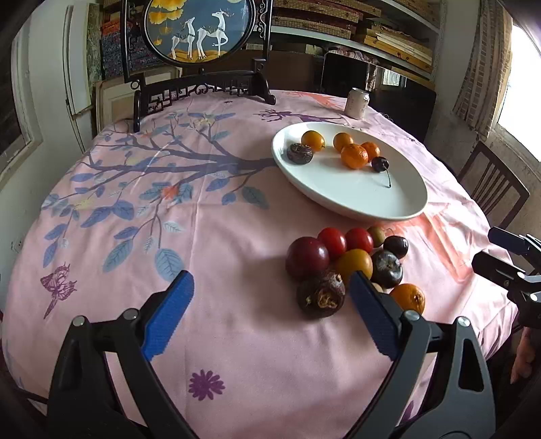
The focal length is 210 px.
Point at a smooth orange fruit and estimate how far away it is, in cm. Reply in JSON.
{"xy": [310, 137], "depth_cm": 31.2}
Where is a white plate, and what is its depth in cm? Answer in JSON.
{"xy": [359, 194], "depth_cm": 27.0}
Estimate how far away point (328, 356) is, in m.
0.131
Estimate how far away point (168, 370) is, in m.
0.109
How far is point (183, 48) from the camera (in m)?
0.357
